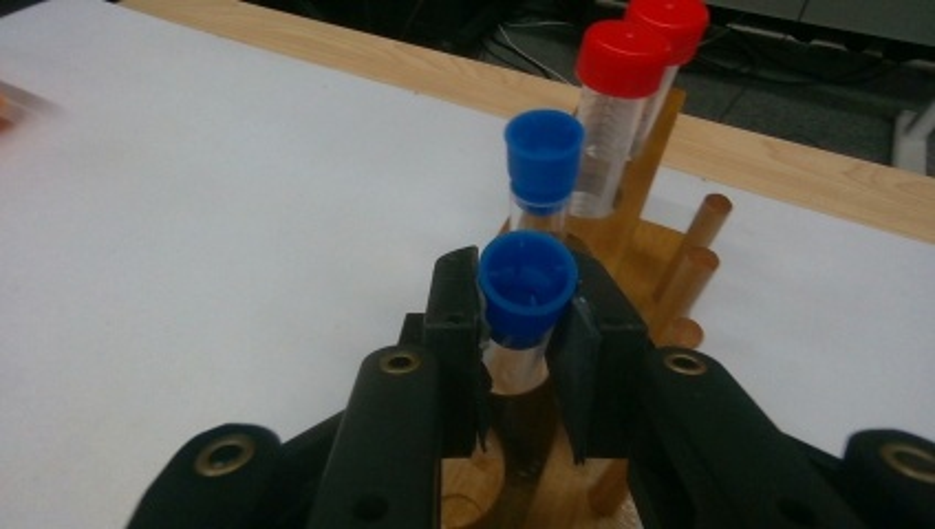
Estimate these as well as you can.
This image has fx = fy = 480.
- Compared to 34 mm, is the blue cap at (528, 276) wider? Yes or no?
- No.
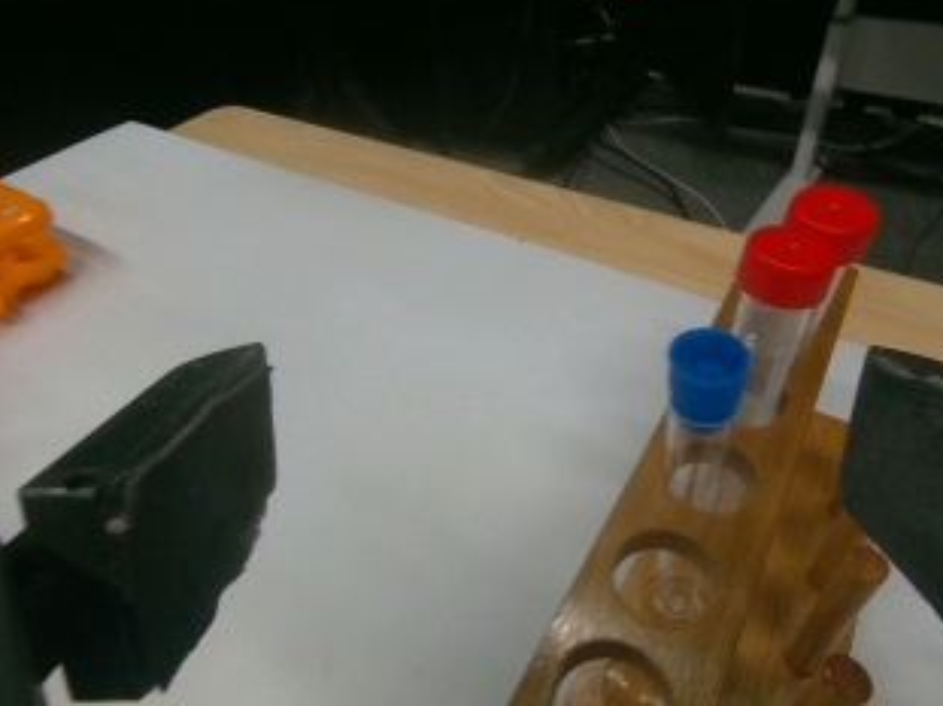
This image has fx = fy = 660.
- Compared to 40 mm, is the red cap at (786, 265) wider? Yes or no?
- No.
